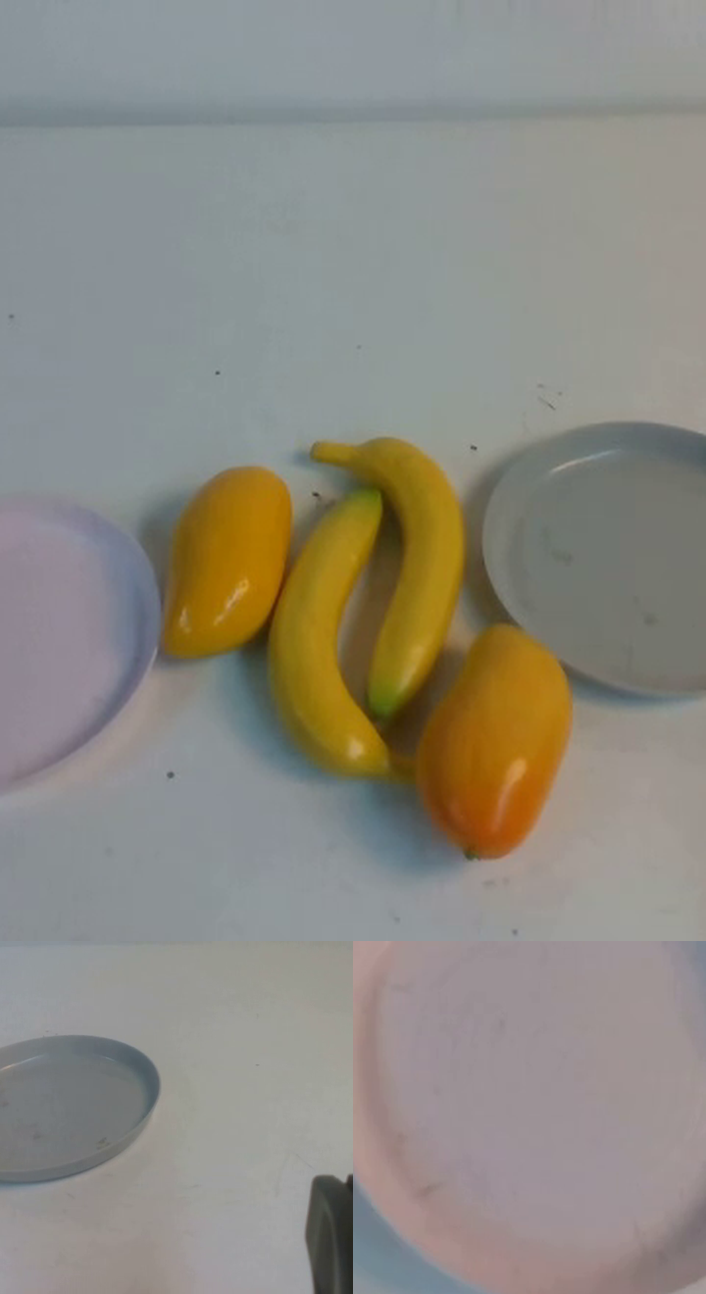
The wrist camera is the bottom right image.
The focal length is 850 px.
Estimate the distance that separates pixel 427,1169 and pixel 661,1141. Use cm. Digits only. 8.9
Quick check: how far is pixel 446,1103 from pixel 561,1183? Use cm. Digits only. 5.1
How long would a straight line from pixel 355,1158 to pixel 399,1100 be? Use cm. Digits only. 2.8
